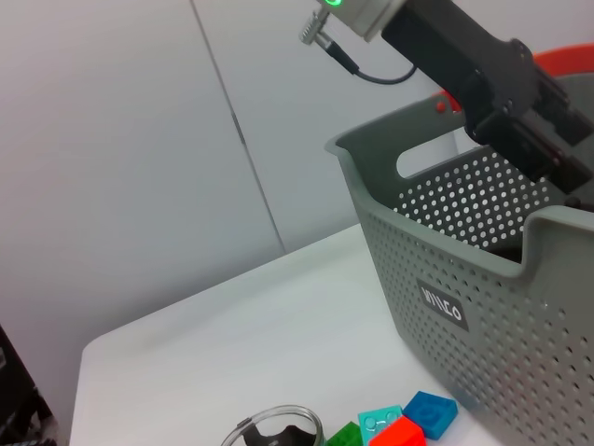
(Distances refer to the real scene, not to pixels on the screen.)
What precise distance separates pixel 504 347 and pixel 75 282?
0.67 metres

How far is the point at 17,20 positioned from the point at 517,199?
0.62 m

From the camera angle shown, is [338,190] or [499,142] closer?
[499,142]

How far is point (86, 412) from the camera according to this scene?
0.60 meters

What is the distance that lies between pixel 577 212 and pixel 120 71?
663 millimetres

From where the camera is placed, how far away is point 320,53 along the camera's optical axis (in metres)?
0.80

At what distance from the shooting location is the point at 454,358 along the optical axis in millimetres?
384

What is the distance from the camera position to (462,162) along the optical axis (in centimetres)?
54.4

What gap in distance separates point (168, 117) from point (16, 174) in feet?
0.70

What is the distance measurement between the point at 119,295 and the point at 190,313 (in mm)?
142

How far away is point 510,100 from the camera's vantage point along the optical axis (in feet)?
1.26

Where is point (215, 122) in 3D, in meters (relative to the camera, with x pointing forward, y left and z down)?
(0.794, 0.114, -0.141)

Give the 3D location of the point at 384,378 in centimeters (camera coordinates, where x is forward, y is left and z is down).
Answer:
(48.6, -7.5, 13.4)

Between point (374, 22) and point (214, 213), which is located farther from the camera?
point (214, 213)

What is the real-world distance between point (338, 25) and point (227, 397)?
0.53 metres

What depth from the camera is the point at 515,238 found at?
22.39 inches

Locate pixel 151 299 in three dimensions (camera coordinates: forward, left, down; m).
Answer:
(0.847, 0.217, 0.115)

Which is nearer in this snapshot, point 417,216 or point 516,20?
point 417,216

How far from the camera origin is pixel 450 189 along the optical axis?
0.55 meters

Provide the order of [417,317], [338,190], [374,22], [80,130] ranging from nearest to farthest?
[374,22]
[417,317]
[80,130]
[338,190]

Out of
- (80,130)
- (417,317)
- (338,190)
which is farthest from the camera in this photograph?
(338,190)

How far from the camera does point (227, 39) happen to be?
2.516ft

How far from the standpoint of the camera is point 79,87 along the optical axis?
2.444ft
